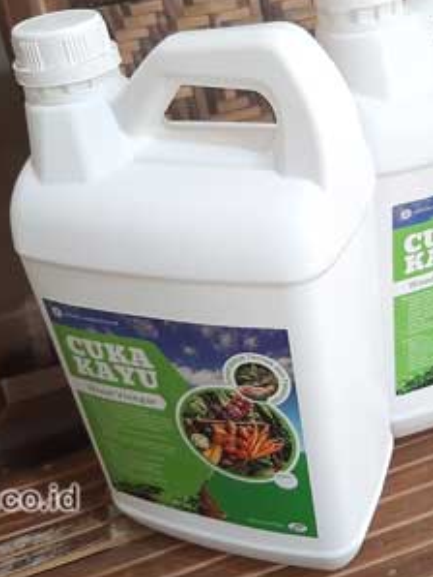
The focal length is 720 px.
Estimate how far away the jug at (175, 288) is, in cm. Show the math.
Edge pixels: (199, 29), (231, 554)
True size ≈ 31.6 cm
Apparent size = sqrt((231 - 199)^2 + (554 - 29)^2) = 526 px
Depth = focal length * true size / apparent size = 720 * 31.6 / 526 = 43.3 cm
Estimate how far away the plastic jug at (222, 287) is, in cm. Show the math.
Edge pixels: (205, 28), (205, 547)
True size ≈ 31.2 cm
Apparent size = 547 - 28 = 519 px
Depth = focal length * true size / apparent size = 720 * 31.2 / 519 = 43.3 cm
